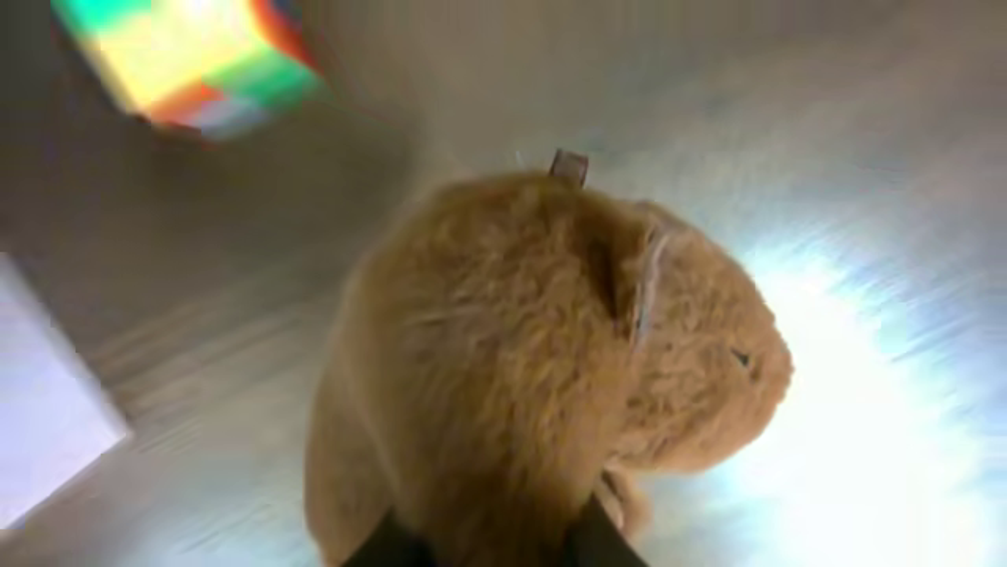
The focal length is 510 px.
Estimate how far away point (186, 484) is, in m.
0.244
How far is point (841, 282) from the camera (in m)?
0.239
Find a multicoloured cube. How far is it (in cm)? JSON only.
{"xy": [188, 57], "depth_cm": 15.8}
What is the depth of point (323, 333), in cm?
23.1
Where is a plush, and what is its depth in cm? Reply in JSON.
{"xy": [535, 347], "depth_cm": 7.6}
